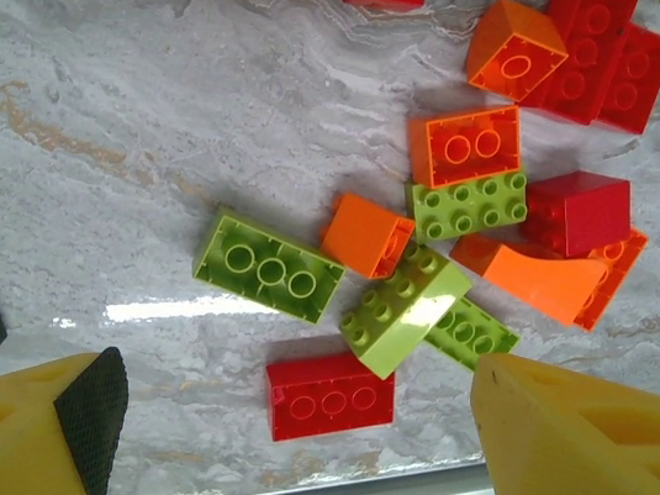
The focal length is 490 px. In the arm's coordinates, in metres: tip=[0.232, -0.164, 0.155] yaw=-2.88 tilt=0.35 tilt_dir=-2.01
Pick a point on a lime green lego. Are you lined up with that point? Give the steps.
Lime green lego: pixel (401, 309)
Going straight down, the gripper lands at: (228, 229)
Error right in the image ≈ 0.079 m
Error up in the image ≈ -0.041 m
Image right, in the arm's axes = (cos(yaw), sin(yaw)) = (cos(-2.88), sin(-2.88)) = (-0.966, -0.259)
Image up, in the arm's axes = (-sin(yaw), cos(yaw)) = (0.259, -0.966)
Move = error right * image right + error up * image up = 0.079 * (-0.966, -0.259) + (-0.041) * (0.259, -0.966) = (-0.087, 0.019) m
New position = tip + move = (0.232, -0.164) + (-0.087, 0.019) = (0.145, -0.145) m
Distance to move = sqrt((-0.087)^2 + 0.019^2) = 0.089 m
Lined up (within 0.02 m)? 0.089 >= 0.02, so no
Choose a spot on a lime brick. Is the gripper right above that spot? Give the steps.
Lime brick: pixel (468, 207)
Going straight down, the gripper lands at: (228, 229)
Error right in the image ≈ 0.123 m
Error up in the image ≈ 0.002 m
Image right, in the arm's axes = (cos(yaw), sin(yaw)) = (cos(-2.88), sin(-2.88)) = (-0.966, -0.259)
Image up, in the arm's axes = (-sin(yaw), cos(yaw)) = (0.259, -0.966)
Move = error right * image right + error up * image up = 0.123 * (-0.966, -0.259) + 0.002 * (0.259, -0.966) = (-0.118, -0.034) m
New position = tip + move = (0.232, -0.164) + (-0.118, -0.034) = (0.114, -0.198) m
Distance to move = sqrt((-0.118)^2 + (-0.034)^2) = 0.123 m
Lined up (within 0.02 m)? 0.123 >= 0.02, so no
